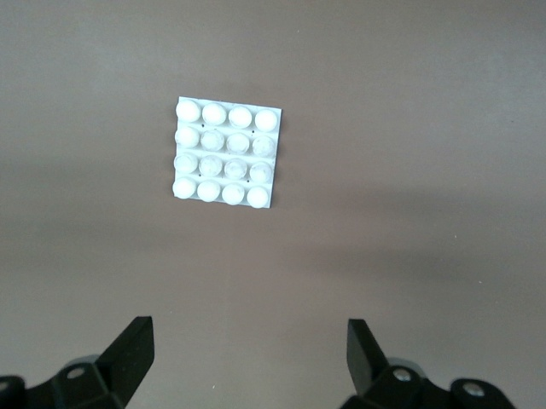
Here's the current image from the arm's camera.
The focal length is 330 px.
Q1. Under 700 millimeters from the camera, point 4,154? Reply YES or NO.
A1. YES

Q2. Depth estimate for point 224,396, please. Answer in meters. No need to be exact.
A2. 0.52 meters

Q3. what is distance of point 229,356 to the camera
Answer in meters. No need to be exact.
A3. 0.50 meters

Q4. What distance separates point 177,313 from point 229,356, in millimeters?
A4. 105 millimeters

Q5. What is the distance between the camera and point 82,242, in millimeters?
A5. 463 millimeters

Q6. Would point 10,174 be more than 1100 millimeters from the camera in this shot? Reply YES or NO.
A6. NO

